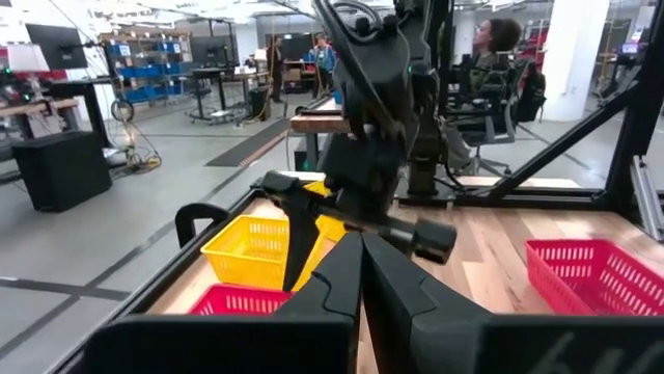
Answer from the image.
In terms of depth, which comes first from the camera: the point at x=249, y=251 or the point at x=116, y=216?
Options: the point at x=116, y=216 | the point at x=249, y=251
the point at x=249, y=251
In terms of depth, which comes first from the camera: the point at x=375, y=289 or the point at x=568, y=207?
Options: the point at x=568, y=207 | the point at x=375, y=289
the point at x=375, y=289
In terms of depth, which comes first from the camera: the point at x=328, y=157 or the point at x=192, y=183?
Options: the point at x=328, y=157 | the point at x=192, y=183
the point at x=328, y=157
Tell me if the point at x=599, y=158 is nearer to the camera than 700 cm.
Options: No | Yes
Yes
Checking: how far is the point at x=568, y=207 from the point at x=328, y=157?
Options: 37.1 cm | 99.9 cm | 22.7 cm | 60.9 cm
60.9 cm
